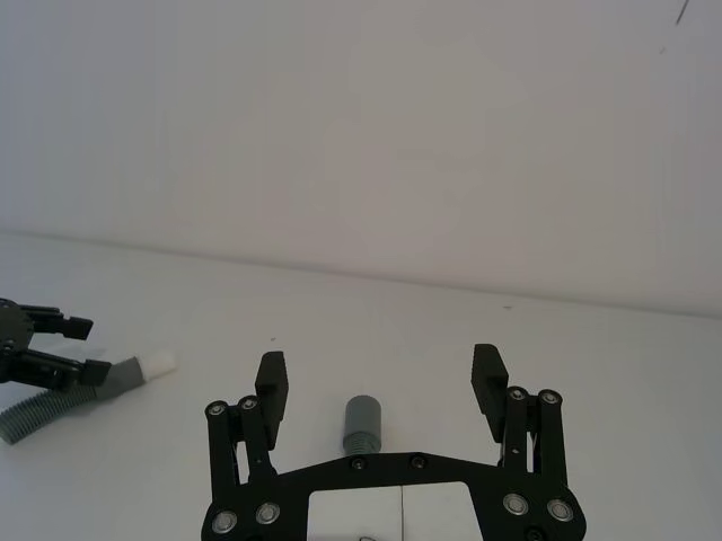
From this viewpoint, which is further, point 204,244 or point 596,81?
point 204,244

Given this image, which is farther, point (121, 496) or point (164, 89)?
point (164, 89)

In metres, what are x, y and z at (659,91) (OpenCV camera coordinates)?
(0.301, -0.179, 0.439)

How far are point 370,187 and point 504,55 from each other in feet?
0.67

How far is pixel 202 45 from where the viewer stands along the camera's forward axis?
49.8 centimetres

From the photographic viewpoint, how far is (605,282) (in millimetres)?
555

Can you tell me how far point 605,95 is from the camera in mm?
449

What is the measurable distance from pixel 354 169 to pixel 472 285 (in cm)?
21.5

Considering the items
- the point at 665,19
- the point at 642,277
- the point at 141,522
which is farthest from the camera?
the point at 642,277

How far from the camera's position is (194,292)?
0.54 m

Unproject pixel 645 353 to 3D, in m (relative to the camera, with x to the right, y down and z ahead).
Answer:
(0.316, 0.090, 0.482)

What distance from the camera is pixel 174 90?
528mm

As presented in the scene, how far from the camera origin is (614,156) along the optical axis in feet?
1.56

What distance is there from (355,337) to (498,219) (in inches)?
8.91

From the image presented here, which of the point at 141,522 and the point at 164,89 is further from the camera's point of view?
the point at 164,89

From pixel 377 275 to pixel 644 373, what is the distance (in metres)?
0.32

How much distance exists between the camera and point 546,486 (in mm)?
106

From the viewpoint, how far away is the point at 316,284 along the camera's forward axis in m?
0.56

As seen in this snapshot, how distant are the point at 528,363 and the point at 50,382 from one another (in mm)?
428

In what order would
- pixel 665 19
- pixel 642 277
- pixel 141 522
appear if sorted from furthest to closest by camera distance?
1. pixel 642 277
2. pixel 665 19
3. pixel 141 522

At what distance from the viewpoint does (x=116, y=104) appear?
547mm

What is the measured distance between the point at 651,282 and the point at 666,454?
0.25 m

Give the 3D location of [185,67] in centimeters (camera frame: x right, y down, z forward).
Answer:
(-19.9, -23.7, 51.2)
